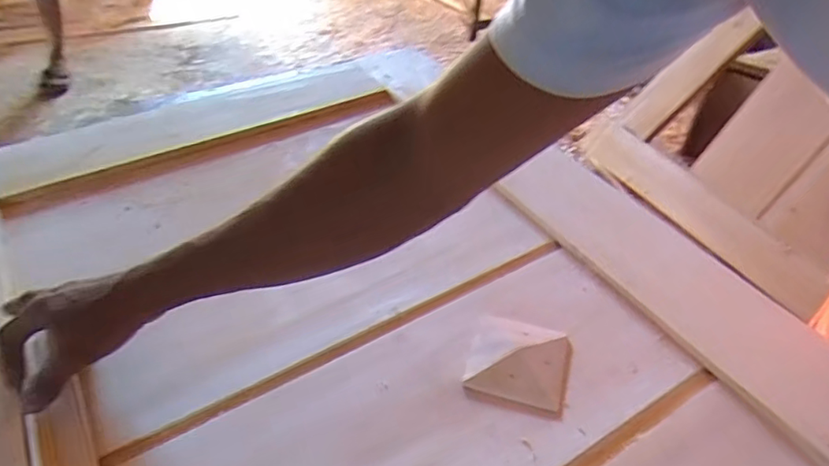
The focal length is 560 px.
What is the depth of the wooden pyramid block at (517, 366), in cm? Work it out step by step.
Edges: (469, 350), (568, 375)
Physical span: about 9.7 cm
Span in the image = sqrt((568 - 469)^2 + (375 - 350)^2) = 102 px
Depth = focal length * physical span / span in the image = 560 * 9.7 / 102 = 53.3 cm
